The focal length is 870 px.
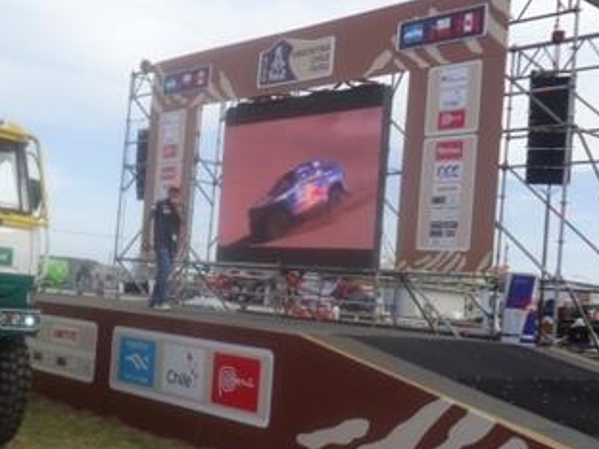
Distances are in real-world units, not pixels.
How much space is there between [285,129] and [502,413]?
905 cm

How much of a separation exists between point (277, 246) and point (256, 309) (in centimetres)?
123

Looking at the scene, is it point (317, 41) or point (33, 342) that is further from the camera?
point (317, 41)

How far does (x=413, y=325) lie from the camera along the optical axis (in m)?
12.5

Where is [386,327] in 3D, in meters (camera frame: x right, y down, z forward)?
(1.16, 1.39, 11.89)

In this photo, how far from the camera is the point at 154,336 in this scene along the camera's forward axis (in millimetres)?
8891

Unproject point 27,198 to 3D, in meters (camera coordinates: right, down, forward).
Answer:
(-2.31, -0.22, 7.25)

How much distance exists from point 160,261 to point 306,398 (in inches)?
192

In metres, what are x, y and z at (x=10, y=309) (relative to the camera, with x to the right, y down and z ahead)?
(-2.32, 0.69, 6.80)

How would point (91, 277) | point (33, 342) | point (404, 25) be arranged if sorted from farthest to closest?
point (91, 277)
point (404, 25)
point (33, 342)

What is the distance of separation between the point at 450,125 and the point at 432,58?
1048 mm

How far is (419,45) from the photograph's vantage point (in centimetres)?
1293

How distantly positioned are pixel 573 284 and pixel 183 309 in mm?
5323

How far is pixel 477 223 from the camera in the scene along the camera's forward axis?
12045 mm

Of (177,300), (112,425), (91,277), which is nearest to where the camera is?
(112,425)

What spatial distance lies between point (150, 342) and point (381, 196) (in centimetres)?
521

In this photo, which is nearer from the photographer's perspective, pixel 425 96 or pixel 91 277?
pixel 425 96

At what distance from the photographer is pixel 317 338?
7.41m

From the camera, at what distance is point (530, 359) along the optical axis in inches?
352

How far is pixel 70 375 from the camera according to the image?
32.8ft

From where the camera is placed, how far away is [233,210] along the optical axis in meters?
15.2

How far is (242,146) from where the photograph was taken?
15240mm

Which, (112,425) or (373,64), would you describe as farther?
(373,64)
